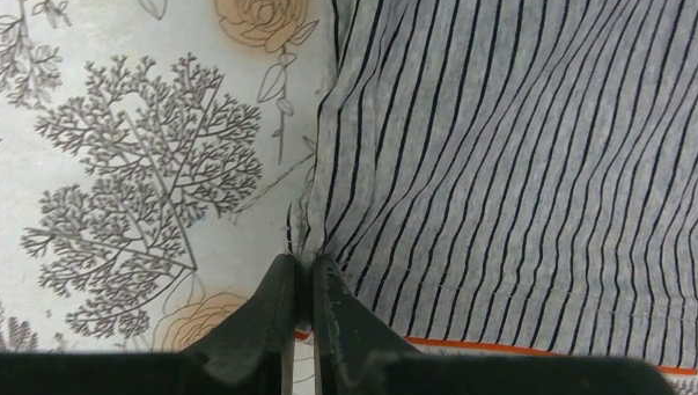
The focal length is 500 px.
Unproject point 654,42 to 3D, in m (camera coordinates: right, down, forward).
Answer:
(0.100, -0.051, 0.173)

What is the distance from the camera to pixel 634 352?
7.73 inches

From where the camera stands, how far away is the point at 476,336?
18.0cm

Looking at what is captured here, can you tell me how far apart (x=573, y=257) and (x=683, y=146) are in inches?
2.15

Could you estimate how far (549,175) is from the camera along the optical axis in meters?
0.174

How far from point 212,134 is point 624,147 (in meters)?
0.138

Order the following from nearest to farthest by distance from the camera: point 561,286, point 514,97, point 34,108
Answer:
1. point 34,108
2. point 514,97
3. point 561,286

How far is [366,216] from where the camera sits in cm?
16.0

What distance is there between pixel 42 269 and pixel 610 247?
0.188 m

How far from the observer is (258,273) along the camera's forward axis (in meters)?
0.153

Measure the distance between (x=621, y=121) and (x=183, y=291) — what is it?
6.06 inches

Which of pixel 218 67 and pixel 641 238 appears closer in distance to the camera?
pixel 218 67

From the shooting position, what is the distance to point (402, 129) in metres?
0.156

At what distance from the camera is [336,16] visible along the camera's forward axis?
14.4 cm

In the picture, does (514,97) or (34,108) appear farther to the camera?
(514,97)

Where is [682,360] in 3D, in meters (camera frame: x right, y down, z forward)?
(0.131, 0.064, 0.206)

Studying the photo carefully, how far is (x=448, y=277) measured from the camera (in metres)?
0.173
